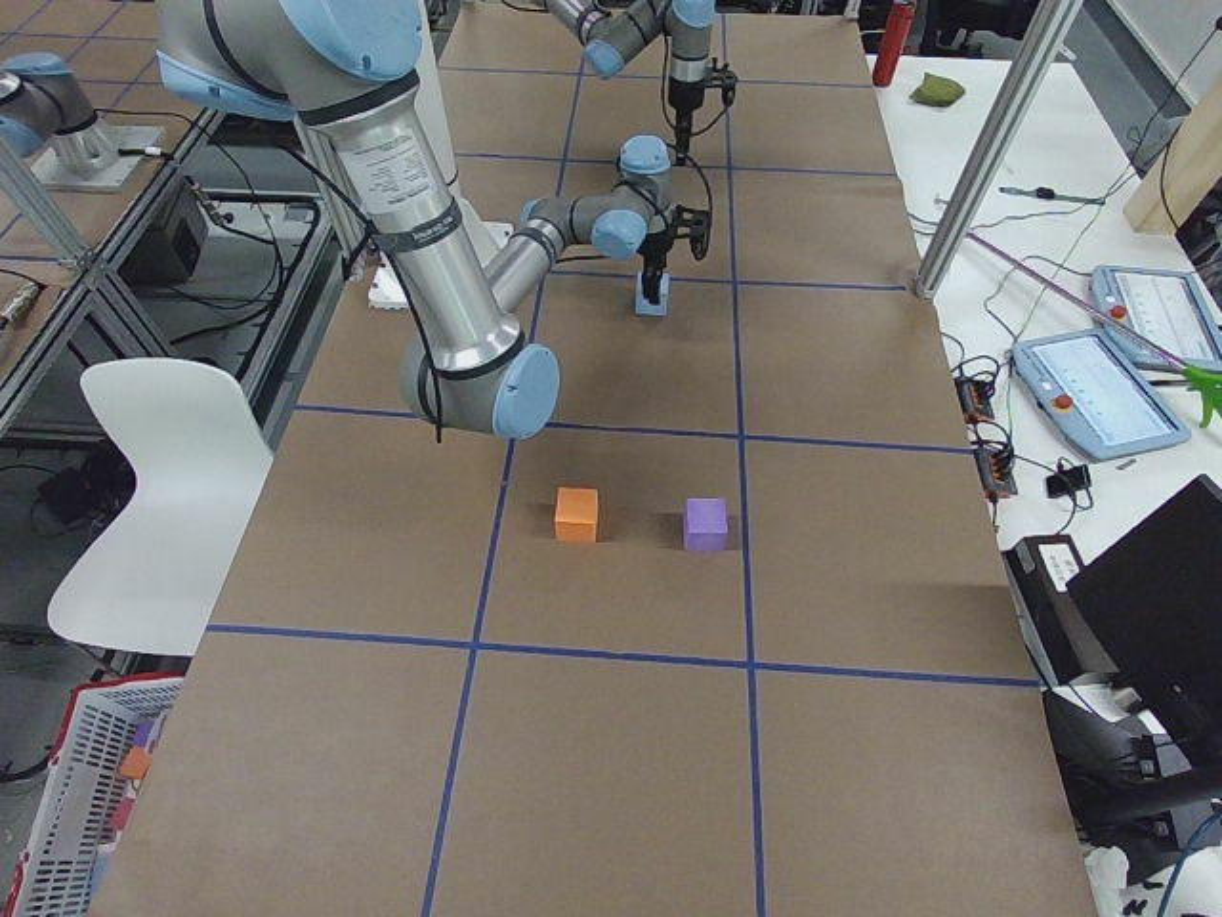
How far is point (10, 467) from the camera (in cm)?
205.8
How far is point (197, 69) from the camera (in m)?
0.631
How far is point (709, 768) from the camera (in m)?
0.927
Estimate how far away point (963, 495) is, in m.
1.166
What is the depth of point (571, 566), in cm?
109.0
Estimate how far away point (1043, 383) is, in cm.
139.8
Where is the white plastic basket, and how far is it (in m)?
(69, 837), 1.490 m
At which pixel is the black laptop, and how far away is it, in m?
(1154, 598), 0.862 m
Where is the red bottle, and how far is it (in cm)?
(894, 41), 198.7 cm
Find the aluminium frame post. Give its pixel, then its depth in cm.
(1045, 44), 102.1 cm
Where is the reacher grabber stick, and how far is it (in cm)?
(1207, 381), 133.1 cm
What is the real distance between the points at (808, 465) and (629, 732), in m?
0.535
